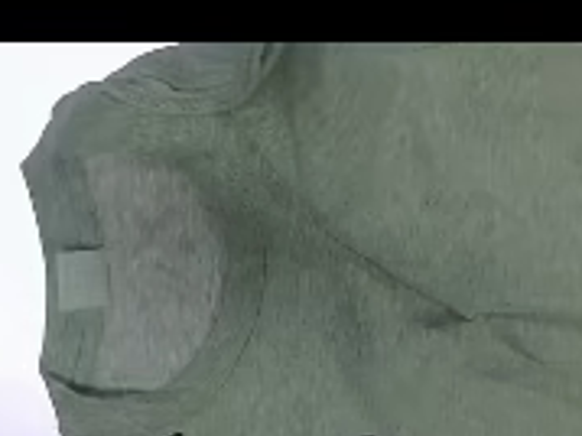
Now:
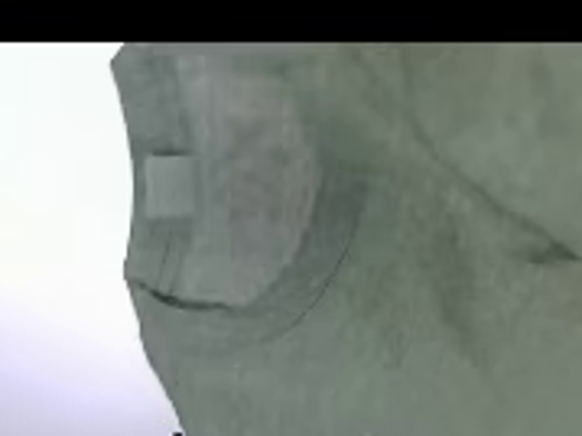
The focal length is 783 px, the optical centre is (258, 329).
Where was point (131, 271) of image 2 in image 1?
[47, 366]
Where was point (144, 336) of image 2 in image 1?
[63, 427]
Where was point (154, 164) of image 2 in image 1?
[66, 259]
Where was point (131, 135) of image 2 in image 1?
[41, 233]
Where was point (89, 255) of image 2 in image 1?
[5, 349]
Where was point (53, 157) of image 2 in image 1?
out of view
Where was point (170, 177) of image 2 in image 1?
[81, 270]
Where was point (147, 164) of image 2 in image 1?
[59, 259]
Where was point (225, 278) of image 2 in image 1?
[140, 363]
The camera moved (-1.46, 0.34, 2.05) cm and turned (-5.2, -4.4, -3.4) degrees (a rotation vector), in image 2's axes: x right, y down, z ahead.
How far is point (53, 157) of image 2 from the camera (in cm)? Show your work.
Same point in image 1: out of view, so can't triangulate
Estimated depth ≈ 38.1 cm
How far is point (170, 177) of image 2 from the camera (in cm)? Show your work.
Same point in image 1: (81, 270)
Lens distortion: small
With the camera's turn undone = (81, 270) rotated by (5.2, 4.4, 3.4) degrees = (147, 191)
Parallax in x = 147 - 170 = -23 px
Pixels from centre = 147 - 258 = -111 px
Depth = (focal length * move right - pixels from centre * move ahead) / parallax = (783 * (-1.46) - (-111) * 2.05) / (-23) = (-1143.18 - (-227.55)) / (-23) = -915.63 / (-23) = 39.8 cm
